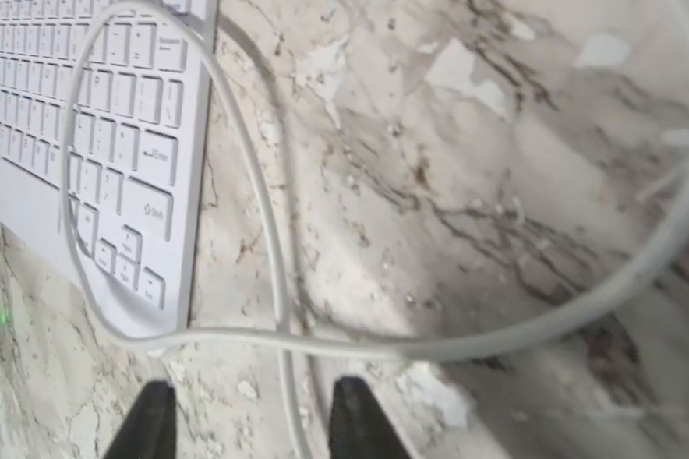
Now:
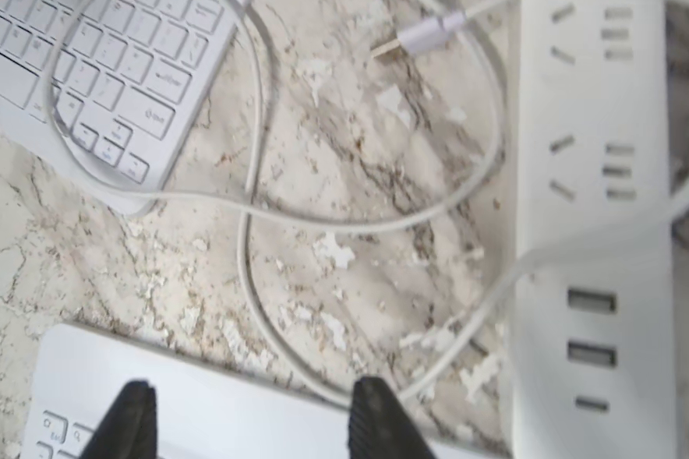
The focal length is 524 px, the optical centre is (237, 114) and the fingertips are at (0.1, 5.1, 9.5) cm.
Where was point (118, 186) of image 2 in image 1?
[137, 321]
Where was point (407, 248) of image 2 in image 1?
[579, 380]
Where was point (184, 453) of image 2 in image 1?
out of view
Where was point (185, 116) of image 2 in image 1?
[184, 200]
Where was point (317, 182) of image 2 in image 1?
[374, 262]
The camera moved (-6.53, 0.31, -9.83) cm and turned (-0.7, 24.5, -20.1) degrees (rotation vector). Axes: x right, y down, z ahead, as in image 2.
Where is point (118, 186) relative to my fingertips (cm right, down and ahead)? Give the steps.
Match in image 1: (137, 321)
Lens distortion: small
Corrected for the turn = (137, 321) rotated by (0.7, -24.5, 20.1) degrees = (-216, 259)
Parallax in x = -216 - 118 = -334 px
Pixels from centre = -216 - 237 = -453 px
Depth = (focal length * move right - pixels from centre * move ahead) / parallax = (524 * (-6.53) - (-453) * (-9.83)) / (-334) = (-3421.72 - 4452.99) / (-334) = -7874.71 / (-334) = 23.6 cm
Right of the camera ≈ -5.4 cm
Down from the camera ≈ 3.0 cm
Offset = (right, down, depth) - fingertips = (-5.4, 3.0, 23.6) - (0.1, 5.1, 9.5) = (-5.5, -2.1, 14.1) cm
Between the fingers? no
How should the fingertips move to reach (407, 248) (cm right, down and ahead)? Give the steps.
Match in image 1: (579, 380)
Lens distortion: small
Corrected for the turn = (579, 380) rotated by (0.7, -24.5, 20.1) degrees = (228, 392)
Parallax in x = 228 - 407 = -179 px
Pixels from centre = 228 - 237 = -9 px
Depth = (focal length * move right - pixels from centre * move ahead) / parallax = (524 * (-6.53) - (-9) * (-9.83)) / (-179) = (-3421.72 - 88.47) / (-179) = -3510.19 / (-179) = 19.6 cm
Right of the camera ≈ 6.3 cm
Down from the camera ≈ 4.7 cm
Offset = (right, down, depth) - fingertips = (6.3, 4.7, 19.6) - (0.1, 5.1, 9.5) = (6.2, -0.4, 10.1) cm
Between the fingers? no
